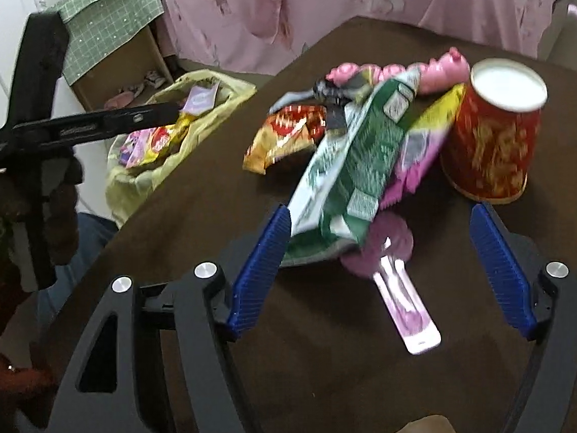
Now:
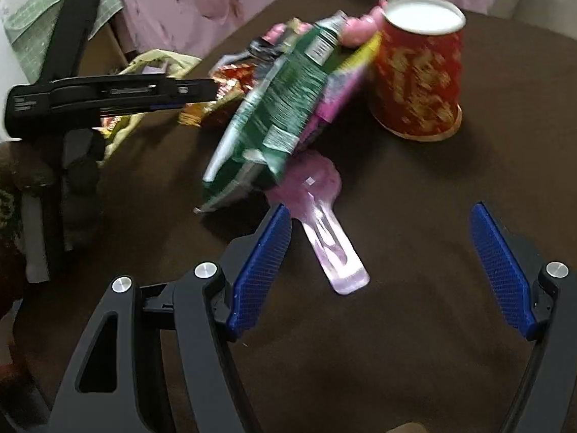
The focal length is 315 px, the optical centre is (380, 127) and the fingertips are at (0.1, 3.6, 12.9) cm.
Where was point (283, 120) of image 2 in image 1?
[364, 183]
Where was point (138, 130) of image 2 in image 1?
[189, 163]
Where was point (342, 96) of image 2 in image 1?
[425, 163]
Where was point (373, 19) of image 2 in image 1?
[442, 67]
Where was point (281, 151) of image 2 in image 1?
[364, 217]
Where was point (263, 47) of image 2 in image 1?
[329, 88]
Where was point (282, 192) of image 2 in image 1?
[362, 257]
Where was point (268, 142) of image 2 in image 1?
[351, 207]
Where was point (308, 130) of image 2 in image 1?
[387, 193]
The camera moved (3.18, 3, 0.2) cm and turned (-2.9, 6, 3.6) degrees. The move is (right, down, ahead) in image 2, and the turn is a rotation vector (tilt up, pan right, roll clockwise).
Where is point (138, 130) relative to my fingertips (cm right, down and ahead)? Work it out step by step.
In image 1: (189, 163)
Lens distortion: too large to triangulate
Depth by eye ≈ 24.3 cm
Right of the camera ≈ -24.0 cm
Down from the camera ≈ 0.3 cm
From the fingertips = (right, down, depth) − fingertips = (-24.0, 0.3, 24.3) − (0.1, 3.6, 12.9) = (-24.1, -3.3, 11.4) cm
If I closed now, would that point be between the fingertips? no
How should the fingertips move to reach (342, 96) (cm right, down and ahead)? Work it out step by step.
In image 1: (425, 163)
Lens distortion: small
Without the rotation = (425, 163) rotated by (2.9, -6, -3.6) degrees = (393, 145)
Parallax in x = 393 − 342 = 51 px
Pixels from centre = 393 − 380 = 13 px
Depth = (focal length × move right − pixels from centre × move ahead) ÷ parallax = (315 × 3.18 − 13 × 0.2) ÷ 51 = (1001.7 − 2.6) ÷ 51 = 999.1 ÷ 51 = 19.6 cm
Right of the camera = (x − centre x) × depth ÷ focal length = (342 − 380) × 19.6 ÷ 315 = -2.4 cm
Down from the camera = (y − centre y) × depth ÷ focal length = (96 − 127) × 19.6 ÷ 315 = -1.9 cm
From the fingertips = (right, down, depth) − fingertips = (-2.4, -1.9, 19.6) − (0.1, 3.6, 12.9) = (-2.5, -5.5, 6.7) cm
If I closed now, would that point be between the fingertips? no
